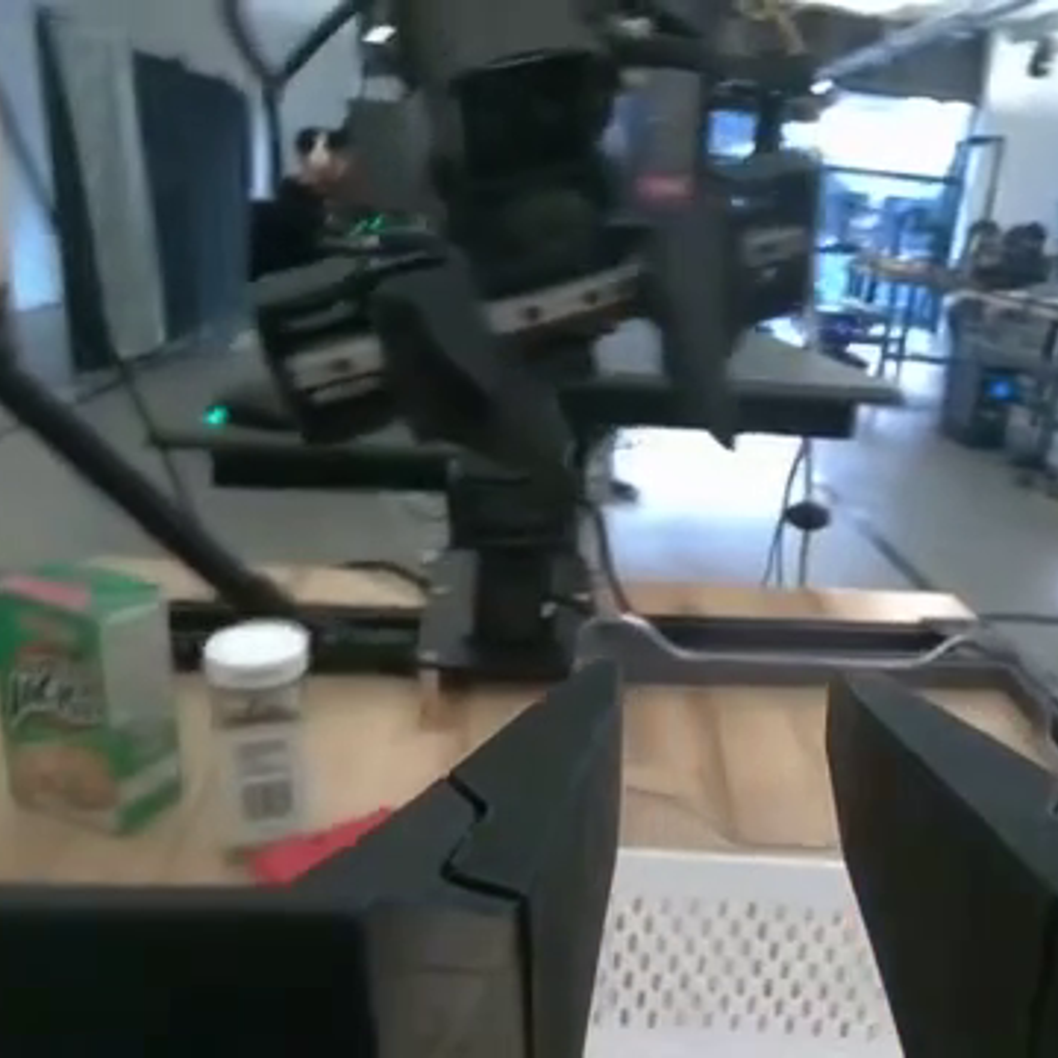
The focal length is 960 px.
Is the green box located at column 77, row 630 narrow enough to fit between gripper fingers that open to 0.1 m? yes
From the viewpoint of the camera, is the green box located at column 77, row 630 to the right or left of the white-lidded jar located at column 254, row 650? left
